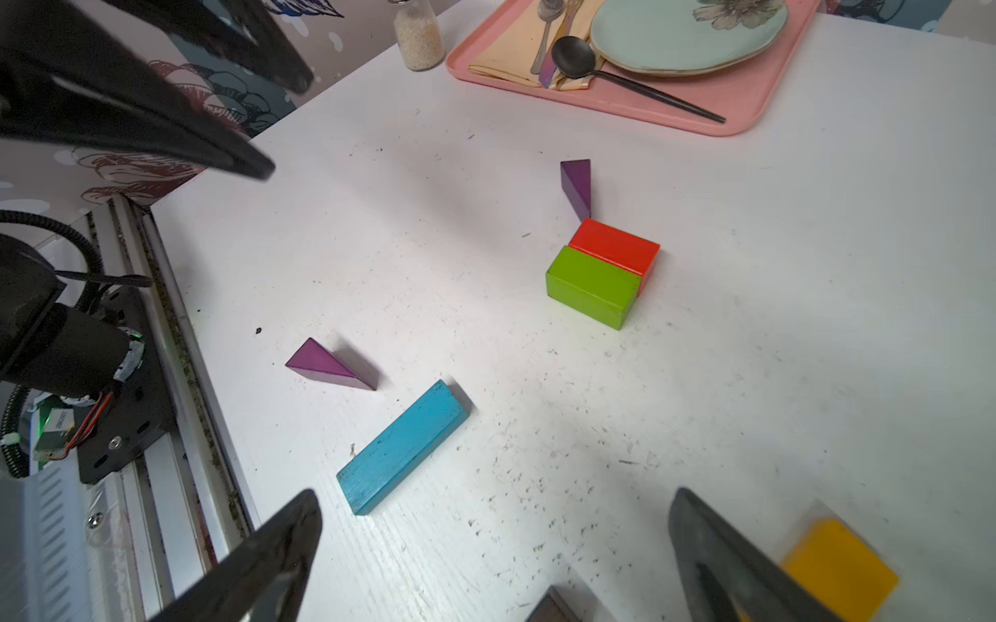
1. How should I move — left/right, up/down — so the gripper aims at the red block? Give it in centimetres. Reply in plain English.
Go 8.7 cm to the right and 1.0 cm up.
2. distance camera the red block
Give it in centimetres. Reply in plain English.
It's roughly 25.6 cm from the lens.
